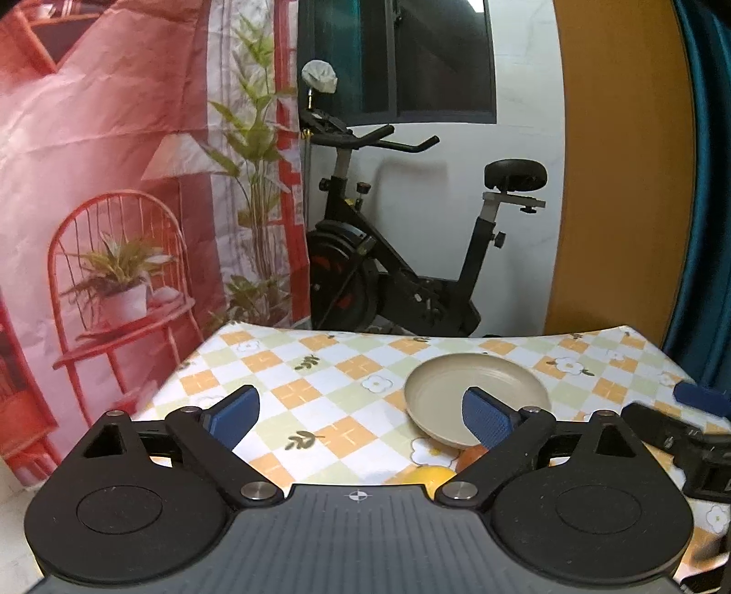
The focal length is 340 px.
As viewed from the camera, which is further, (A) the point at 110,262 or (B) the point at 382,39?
(B) the point at 382,39

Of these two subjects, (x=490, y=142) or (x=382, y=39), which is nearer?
(x=490, y=142)

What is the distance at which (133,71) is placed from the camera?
0.502 m

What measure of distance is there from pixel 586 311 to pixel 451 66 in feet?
5.140

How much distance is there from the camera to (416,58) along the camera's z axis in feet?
5.054

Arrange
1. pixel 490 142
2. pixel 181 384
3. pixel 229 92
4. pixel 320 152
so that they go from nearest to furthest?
1. pixel 181 384
2. pixel 229 92
3. pixel 490 142
4. pixel 320 152

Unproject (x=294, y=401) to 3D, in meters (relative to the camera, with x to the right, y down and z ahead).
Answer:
(-0.085, 0.120, 0.419)

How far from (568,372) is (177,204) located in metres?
0.875

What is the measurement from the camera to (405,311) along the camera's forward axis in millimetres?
1217

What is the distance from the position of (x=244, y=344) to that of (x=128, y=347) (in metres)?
0.371

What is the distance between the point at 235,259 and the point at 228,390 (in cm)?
54.4

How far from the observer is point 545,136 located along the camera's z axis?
0.963 m

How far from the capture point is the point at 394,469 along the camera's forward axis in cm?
31.6

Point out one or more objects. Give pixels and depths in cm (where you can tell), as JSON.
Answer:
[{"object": "beige plate", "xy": [457, 379], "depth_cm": 44.1}, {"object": "yellow fruit", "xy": [432, 475], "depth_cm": 25.5}, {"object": "teal curtain", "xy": [707, 182]}, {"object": "checked tablecloth", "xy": [319, 389], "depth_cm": 44.4}, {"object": "red printed backdrop", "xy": [114, 182], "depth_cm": 56.3}, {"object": "wooden panel", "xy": [621, 182], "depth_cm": 47.2}]

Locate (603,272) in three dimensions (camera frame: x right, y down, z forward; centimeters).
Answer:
(47.8, -7.0, 54.7)

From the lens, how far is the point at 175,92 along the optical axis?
61.1cm

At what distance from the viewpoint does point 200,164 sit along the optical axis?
73.3 centimetres

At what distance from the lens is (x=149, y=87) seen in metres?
0.551
